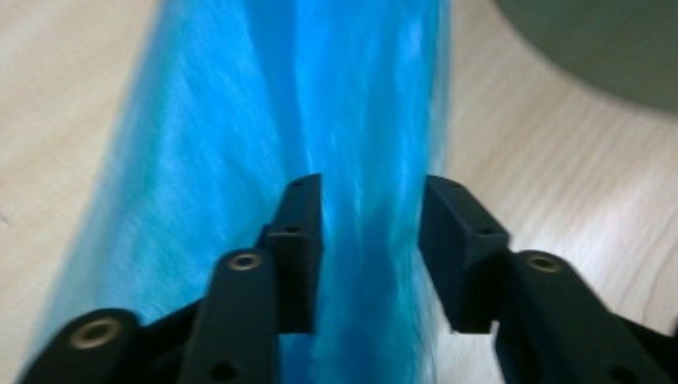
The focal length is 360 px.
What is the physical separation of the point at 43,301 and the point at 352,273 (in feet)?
0.341

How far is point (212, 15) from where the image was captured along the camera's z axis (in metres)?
0.143

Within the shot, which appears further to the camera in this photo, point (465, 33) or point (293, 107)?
point (465, 33)

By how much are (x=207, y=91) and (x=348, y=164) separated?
5.7cm

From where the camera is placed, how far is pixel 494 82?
0.138 m

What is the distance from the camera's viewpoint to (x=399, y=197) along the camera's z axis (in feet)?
0.359

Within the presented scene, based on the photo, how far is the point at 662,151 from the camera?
13.0 centimetres

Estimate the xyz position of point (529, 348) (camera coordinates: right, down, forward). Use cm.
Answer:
(3.3, 2.7, 6.1)

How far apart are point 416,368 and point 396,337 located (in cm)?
1.0

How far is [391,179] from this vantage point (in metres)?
0.111

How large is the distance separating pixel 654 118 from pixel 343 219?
0.126 m

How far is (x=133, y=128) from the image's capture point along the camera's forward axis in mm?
134

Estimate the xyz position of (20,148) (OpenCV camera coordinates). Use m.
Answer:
(-0.119, -0.016, 0.132)

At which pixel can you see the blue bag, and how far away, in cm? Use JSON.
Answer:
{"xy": [279, 145], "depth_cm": 11.7}

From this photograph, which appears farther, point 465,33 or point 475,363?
point 465,33

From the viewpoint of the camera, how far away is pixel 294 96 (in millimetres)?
123

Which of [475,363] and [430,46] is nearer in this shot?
[475,363]

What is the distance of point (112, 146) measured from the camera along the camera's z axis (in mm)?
132
